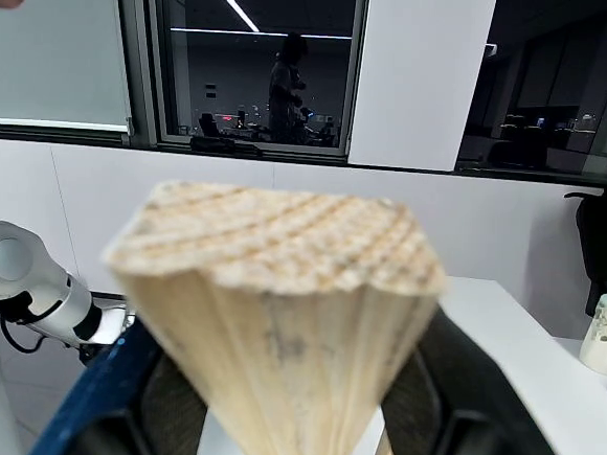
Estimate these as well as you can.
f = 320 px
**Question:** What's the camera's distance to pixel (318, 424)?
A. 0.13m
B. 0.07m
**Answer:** B. 0.07m

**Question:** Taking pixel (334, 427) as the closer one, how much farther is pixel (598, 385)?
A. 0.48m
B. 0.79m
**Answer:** A. 0.48m

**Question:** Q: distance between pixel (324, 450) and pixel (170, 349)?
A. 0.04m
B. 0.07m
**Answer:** A. 0.04m

